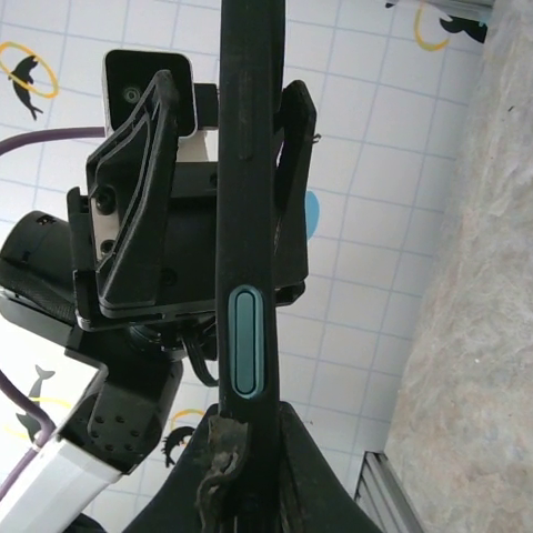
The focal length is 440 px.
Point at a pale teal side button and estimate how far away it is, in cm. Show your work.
Pixel: (245, 339)
Opposite edges: (246, 285), (246, 399)
Apparent size = 399 - 285 = 114 px
Actual size: about 1.9 cm
Depth = focal length * actual size / apparent size = 440 * 1.9 / 114 = 7.3 cm
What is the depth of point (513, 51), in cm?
51.2
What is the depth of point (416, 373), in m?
0.597
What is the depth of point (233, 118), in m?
0.080
